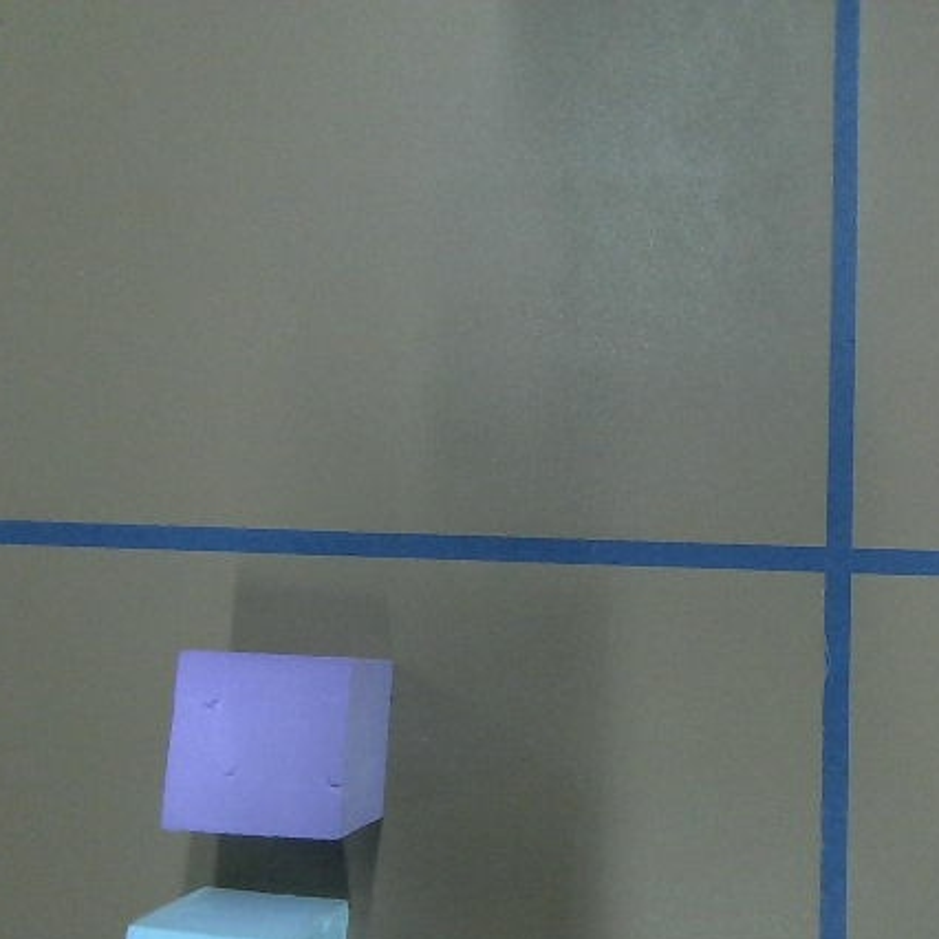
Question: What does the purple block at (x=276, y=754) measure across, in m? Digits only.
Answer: 0.077

